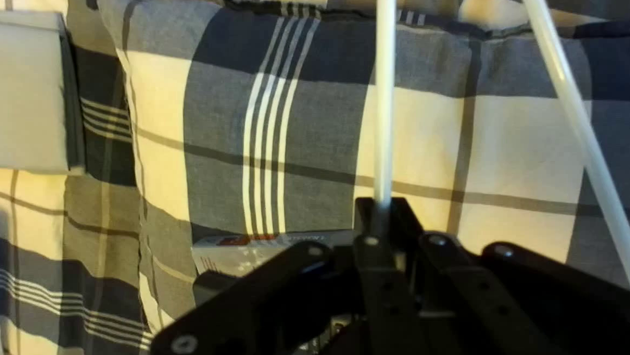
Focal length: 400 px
extra camera distance the spot at column 139, row 21 compared to the pillow seen at column 433, row 145 (cm): 5.9
3D distance between the pillow seen at column 433, row 145 and the spot at column 218, row 84 (cm): 18.3
shallower of the spot at column 549, row 84 and the spot at column 194, row 68: spot at column 549, row 84
